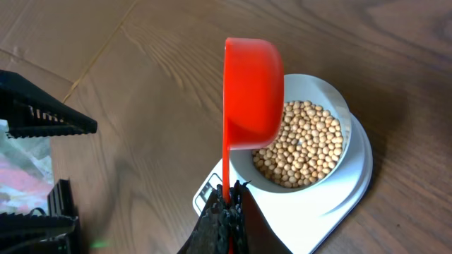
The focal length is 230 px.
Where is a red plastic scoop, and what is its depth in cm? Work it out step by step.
Pixel: (253, 78)
Endpoints: (223, 120), (281, 120)
Size in pixels = 281 - 223 = 58 px
Physical size ≈ 2.9 cm
Depth = focal length · physical size / size in pixels = 230 · 2.9 / 58 = 11.5 cm
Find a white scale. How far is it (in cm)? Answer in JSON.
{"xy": [322, 204], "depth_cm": 21.5}
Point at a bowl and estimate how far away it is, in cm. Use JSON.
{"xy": [305, 87], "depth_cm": 23.1}
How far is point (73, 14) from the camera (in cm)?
71.7
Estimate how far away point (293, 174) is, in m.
0.23
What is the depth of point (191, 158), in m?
0.38
